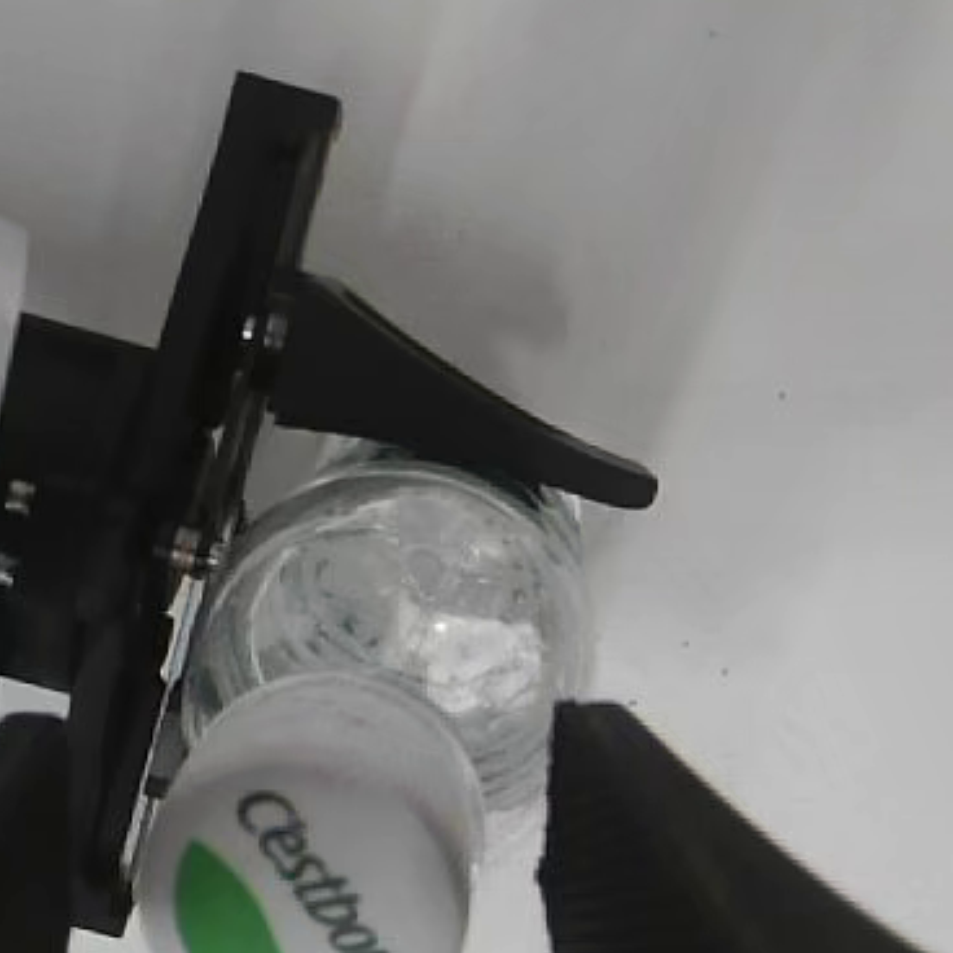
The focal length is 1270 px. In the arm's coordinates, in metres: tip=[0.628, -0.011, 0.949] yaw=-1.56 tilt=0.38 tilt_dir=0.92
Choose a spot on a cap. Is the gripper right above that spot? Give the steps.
Cap: at (309, 897)
Where the gripper would land: (310, 801)
Gap right in the image ≈ 0.010 m
Gap up in the image ≈ 0.010 m (as if seen from straight overhead; perspective puts the point's pixel below the landing spot)
Image right, in the arm's axes = (cos(yaw), sin(yaw)) = (cos(-1.56), sin(-1.56)) = (0.011, -1.000)
Image up, in the arm's axes = (-sin(yaw), cos(yaw)) = (1.000, 0.011)
Move = gap right · image right + gap up · image up = 0.010 · (0.011, -1.000) + 0.010 · (1.000, 0.011) = (0.010, -0.010) m
New position = tip + move = (0.628, -0.011) + (0.010, -0.010) = (0.638, -0.021) m
Distance to move = √(0.010² + (-0.010)²) = 0.014 m
Lined up (within 0.02 m)? 0.014 < 0.02, so yes
